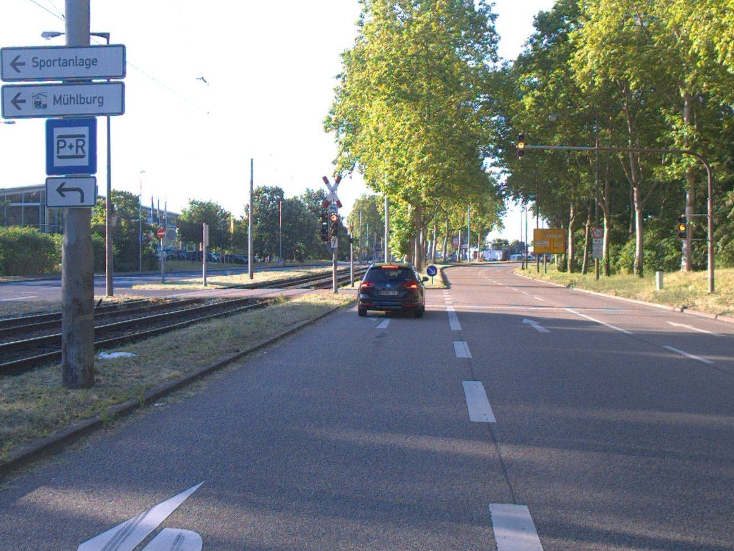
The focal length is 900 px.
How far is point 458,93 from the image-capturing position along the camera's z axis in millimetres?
56475

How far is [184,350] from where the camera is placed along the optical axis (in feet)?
44.5

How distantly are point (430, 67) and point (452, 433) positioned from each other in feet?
165

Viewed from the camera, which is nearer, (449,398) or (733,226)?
(449,398)

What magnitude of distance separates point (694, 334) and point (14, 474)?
55.0ft

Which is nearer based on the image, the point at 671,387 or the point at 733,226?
the point at 671,387

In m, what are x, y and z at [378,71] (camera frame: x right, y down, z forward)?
(0.70, -12.20, 56.52)

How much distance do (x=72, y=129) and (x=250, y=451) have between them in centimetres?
603

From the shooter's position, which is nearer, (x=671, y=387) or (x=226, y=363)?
(x=671, y=387)

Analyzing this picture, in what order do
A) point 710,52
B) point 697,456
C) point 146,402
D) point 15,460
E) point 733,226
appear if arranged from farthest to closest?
point 733,226 → point 710,52 → point 146,402 → point 697,456 → point 15,460

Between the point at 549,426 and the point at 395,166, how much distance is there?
48404 millimetres

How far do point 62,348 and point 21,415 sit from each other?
9396 mm

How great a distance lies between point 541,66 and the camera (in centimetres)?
5665

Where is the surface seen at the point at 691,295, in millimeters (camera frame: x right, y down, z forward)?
(11987, 698, 34296)

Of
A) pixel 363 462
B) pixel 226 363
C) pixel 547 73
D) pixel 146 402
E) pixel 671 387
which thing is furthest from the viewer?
pixel 547 73

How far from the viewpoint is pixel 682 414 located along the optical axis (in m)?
9.51

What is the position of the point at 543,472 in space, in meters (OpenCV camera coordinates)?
(1.31, 1.40, 6.85)

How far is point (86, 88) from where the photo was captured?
9.56 meters

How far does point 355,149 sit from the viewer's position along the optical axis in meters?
72.1

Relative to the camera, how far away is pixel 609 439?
26.6 ft

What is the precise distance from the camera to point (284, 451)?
7.33 m

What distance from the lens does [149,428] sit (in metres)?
8.11

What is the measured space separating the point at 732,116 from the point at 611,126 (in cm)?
1479
